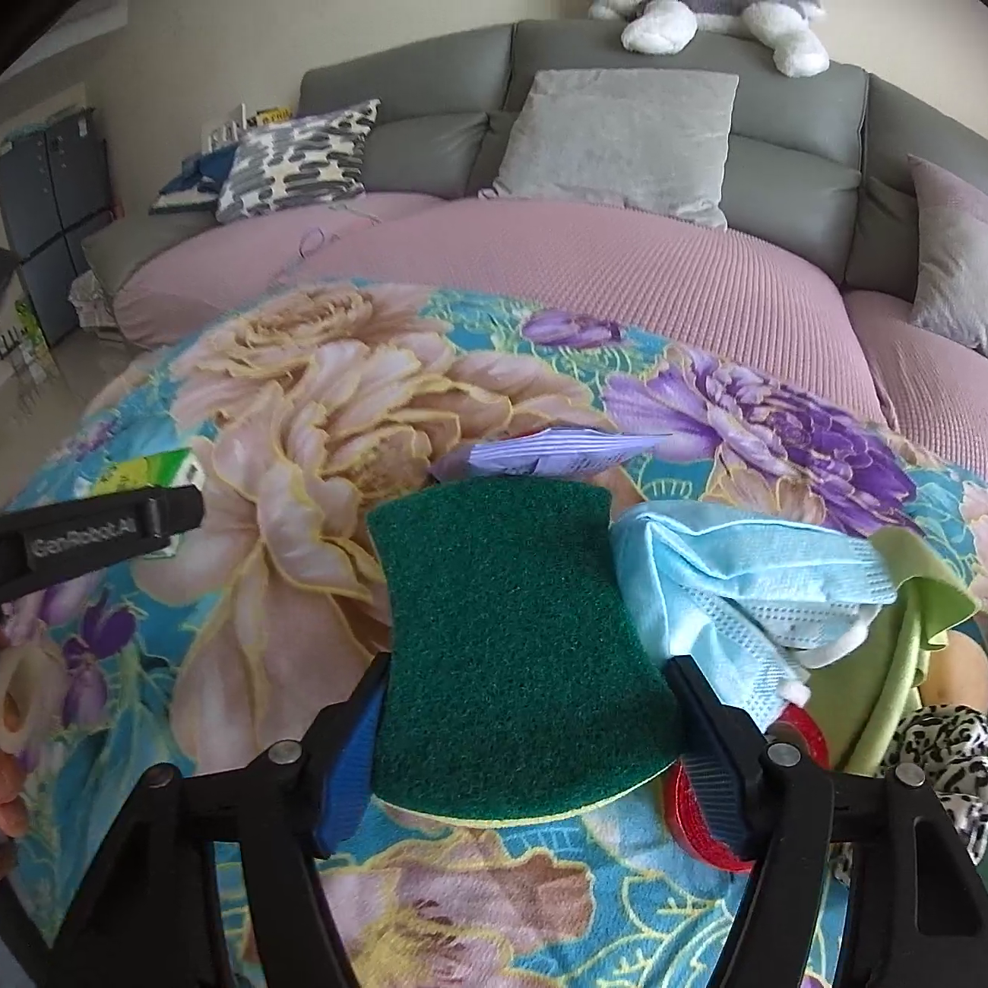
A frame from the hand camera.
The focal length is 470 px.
The yellow-green sponge is roughly 5.9 centimeters across.
In this image, the depth of the yellow-green sponge is roughly 9.8 centimeters.
The camera's distance to the green cloth at x=864, y=695 comes out to 11.8 centimeters.
